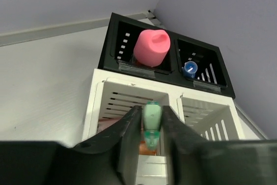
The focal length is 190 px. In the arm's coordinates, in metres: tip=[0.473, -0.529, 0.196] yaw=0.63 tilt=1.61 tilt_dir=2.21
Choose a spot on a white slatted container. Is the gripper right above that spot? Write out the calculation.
White slatted container: pixel (96, 95)
Going straight down, the gripper lands at: (151, 108)
Error right in the picture ≈ -0.041 m
Error up in the picture ≈ 0.026 m
Picture right, in the arm's axes = (cos(yaw), sin(yaw)) = (cos(0.63), sin(0.63)) = (0.808, 0.589)
Picture up, in the arm's axes = (-sin(yaw), cos(yaw)) = (-0.589, 0.808)
Move = error right * picture right + error up * picture up = -0.041 * (0.808, 0.589) + 0.026 * (-0.589, 0.808) = (-0.048, -0.003) m
New position = tip + move = (0.473, -0.529) + (-0.048, -0.003) = (0.425, -0.532) m
Length of the move = sqrt((-0.048)^2 + (-0.003)^2) = 0.048 m
Lined up (within 0.02 m)? 0.048 >= 0.02, so no
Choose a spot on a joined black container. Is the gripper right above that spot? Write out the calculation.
Joined black container: pixel (110, 45)
Going straight down, the gripper lands at: (151, 108)
Error right in the picture ≈ -0.041 m
Error up in the picture ≈ 0.099 m
Picture right, in the arm's axes = (cos(yaw), sin(yaw)) = (cos(0.63), sin(0.63)) = (0.808, 0.589)
Picture up, in the arm's axes = (-sin(yaw), cos(yaw)) = (-0.589, 0.808)
Move = error right * picture right + error up * picture up = -0.041 * (0.808, 0.589) + 0.099 * (-0.589, 0.808) = (-0.091, 0.056) m
New position = tip + move = (0.473, -0.529) + (-0.091, 0.056) = (0.382, -0.473) m
Length of the move = sqrt((-0.091)^2 + 0.056^2) = 0.107 m
Lined up (within 0.02 m)? 0.107 >= 0.02, so no
